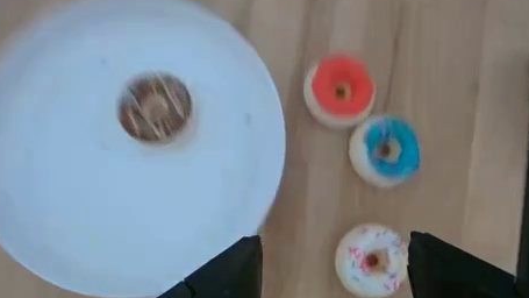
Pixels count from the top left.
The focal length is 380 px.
If the camera had to dodge the white plate at (112, 212), which way should it dodge, right or left?
[A] right [B] left
A
If the tiny brown donut at (156, 97) were nudged slightly to the right from the camera's view, would the tiny brown donut at (156, 97) and the tiny white sprinkled donut at (372, 248) end up further apart or closer together?
[A] further apart [B] closer together
B
Does a push to the left in the image carry the tiny brown donut at (156, 97) toward or away from the tiny white sprinkled donut at (372, 248)?
[A] toward [B] away from
B
